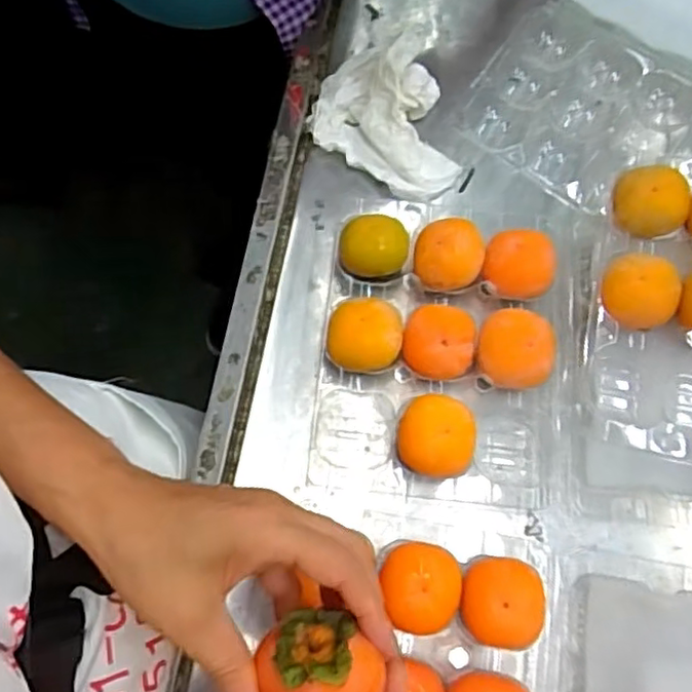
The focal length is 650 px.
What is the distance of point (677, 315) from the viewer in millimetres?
442

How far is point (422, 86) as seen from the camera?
0.536 m

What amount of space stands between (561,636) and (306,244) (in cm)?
33.3

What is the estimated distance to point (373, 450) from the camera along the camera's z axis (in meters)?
0.469

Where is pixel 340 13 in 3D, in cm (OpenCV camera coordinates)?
(-0.5, -30.1, 59.2)

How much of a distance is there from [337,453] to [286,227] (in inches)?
7.30

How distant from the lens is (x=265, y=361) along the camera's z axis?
0.483 m

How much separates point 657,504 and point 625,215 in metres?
0.205

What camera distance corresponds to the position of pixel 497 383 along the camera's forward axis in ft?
1.510

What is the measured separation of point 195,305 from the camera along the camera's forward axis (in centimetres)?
132.3

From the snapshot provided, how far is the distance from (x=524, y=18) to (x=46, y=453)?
0.524 metres

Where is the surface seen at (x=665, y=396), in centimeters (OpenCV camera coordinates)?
(22.3, 3.5, 45.3)

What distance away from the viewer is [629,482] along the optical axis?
0.461 meters

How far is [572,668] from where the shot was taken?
41.6cm

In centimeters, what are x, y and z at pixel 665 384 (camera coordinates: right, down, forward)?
(22.2, 2.7, 45.1)

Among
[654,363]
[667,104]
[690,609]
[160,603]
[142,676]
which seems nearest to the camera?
[160,603]

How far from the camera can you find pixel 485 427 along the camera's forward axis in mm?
468

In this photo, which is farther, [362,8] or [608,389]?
[362,8]

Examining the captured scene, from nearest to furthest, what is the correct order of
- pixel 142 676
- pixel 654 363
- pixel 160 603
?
pixel 160 603, pixel 142 676, pixel 654 363

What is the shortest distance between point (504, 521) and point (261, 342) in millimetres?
216

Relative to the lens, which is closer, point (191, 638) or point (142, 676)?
point (191, 638)

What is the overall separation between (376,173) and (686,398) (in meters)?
0.288

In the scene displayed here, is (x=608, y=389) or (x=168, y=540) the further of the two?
(x=608, y=389)
